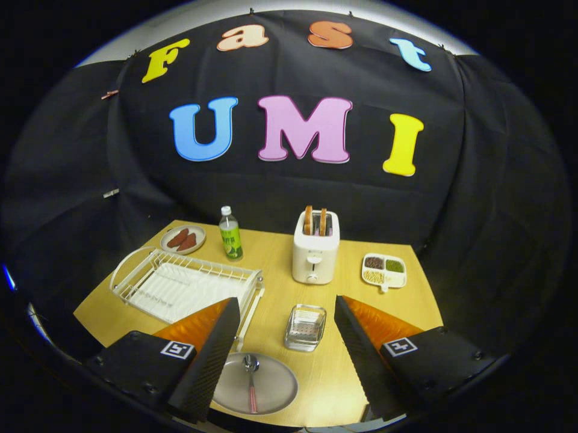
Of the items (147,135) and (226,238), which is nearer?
(226,238)

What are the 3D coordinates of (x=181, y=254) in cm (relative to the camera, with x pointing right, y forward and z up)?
(-39.7, 64.0, -15.8)

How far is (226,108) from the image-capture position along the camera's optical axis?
25.50 inches

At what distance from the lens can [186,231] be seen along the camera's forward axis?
0.76m

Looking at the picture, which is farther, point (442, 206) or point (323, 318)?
point (442, 206)

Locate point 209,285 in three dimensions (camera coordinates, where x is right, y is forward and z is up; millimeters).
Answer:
(-230, 507, -229)

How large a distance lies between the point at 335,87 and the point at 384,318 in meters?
0.81

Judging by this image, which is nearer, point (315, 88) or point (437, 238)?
point (315, 88)

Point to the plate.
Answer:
(259, 382)

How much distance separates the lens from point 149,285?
47.7cm

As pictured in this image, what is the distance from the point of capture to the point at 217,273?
56.0 centimetres

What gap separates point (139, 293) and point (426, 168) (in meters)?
1.22

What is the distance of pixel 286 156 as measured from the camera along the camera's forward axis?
0.73 meters

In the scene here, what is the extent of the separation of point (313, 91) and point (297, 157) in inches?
12.39

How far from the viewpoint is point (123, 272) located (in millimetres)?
510

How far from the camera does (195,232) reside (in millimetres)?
771

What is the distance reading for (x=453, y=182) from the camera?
2.276ft

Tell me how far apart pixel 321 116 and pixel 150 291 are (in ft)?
2.95
